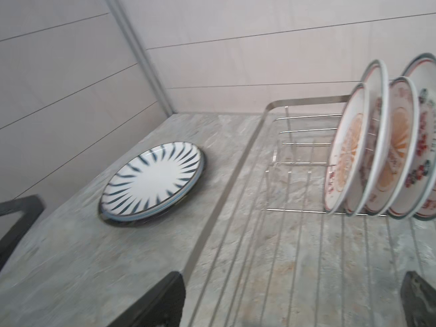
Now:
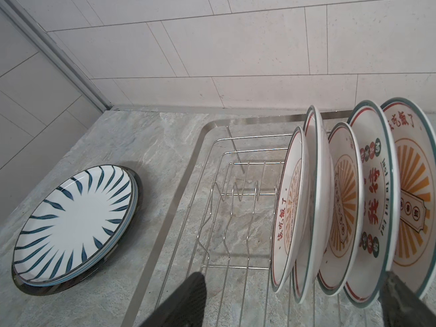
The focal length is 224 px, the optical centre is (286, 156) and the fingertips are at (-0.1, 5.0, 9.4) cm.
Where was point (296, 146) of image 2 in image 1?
[356, 102]
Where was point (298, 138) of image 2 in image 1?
[358, 94]
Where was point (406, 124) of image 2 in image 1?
out of view
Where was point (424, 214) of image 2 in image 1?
out of view
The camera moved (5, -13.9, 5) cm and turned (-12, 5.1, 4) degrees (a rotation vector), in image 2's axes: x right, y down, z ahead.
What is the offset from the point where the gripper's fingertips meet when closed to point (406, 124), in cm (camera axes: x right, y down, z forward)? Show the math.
Match in image 1: out of view, so can't triangulate
Depth ≈ 21.9 cm
Right of the camera ≈ 11.7 cm
Down from the camera ≈ -2.9 cm
From the fingertips = (right, down, depth) - fingertips = (11.7, -2.9, 21.9) - (-0.1, 5.0, 9.4) = (11.8, -7.9, 12.5) cm
Is that point where the fingertips would close? no
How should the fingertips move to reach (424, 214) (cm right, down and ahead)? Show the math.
Match in image 1: out of view, so can't triangulate
Depth ≈ 19.9 cm
Right of the camera ≈ 12.3 cm
Down from the camera ≈ 4.8 cm
From the fingertips = (right, down, depth) - fingertips = (12.3, 4.8, 19.9) - (-0.1, 5.0, 9.4) = (12.4, -0.2, 10.5) cm
Is that point where the fingertips would close? no
